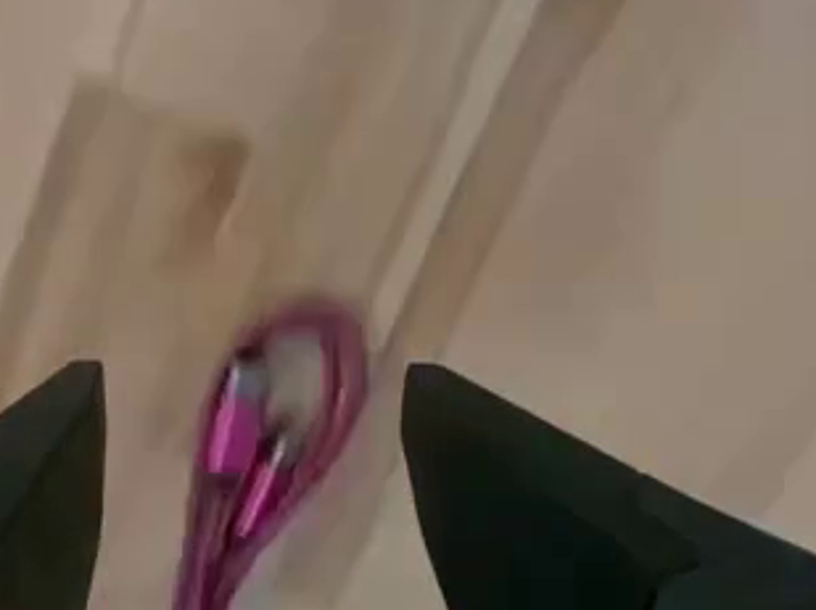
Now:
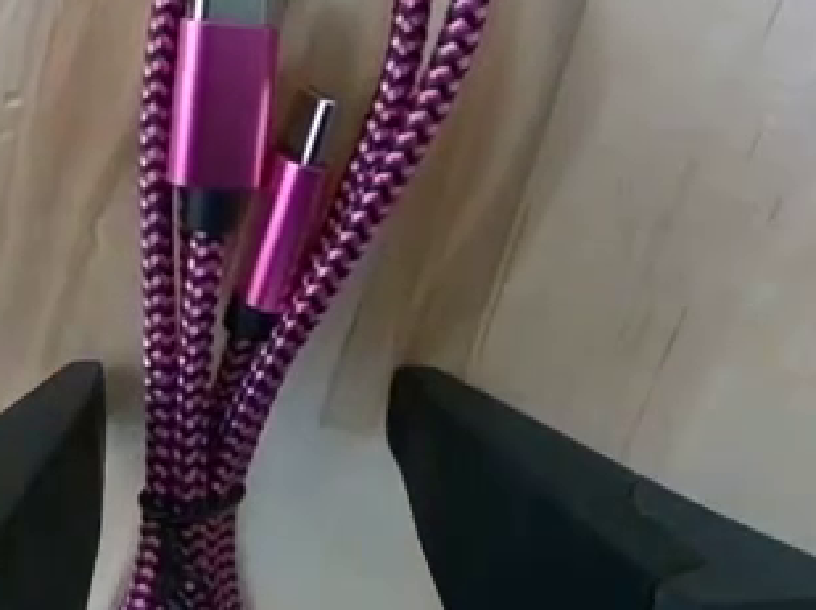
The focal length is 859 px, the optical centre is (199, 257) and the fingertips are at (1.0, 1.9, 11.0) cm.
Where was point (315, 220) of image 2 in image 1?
[279, 491]
